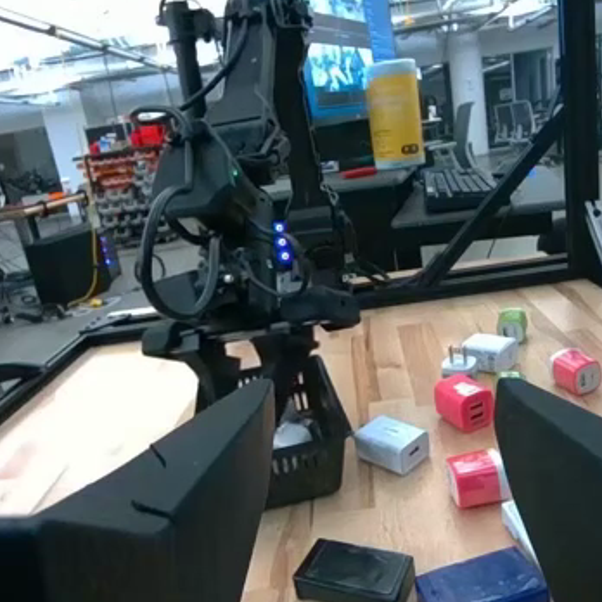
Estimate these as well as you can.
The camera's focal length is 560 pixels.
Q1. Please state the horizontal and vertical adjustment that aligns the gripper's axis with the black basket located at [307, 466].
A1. left: 3.2 cm, down: 18.7 cm

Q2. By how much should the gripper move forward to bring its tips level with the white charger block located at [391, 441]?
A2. 26.3 cm

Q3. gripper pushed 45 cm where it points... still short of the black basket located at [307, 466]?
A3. nope

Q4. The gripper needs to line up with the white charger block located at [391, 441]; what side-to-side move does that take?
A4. right: 3.0 cm

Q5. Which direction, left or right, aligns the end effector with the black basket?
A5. left

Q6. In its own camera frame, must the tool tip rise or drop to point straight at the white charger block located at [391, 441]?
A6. down

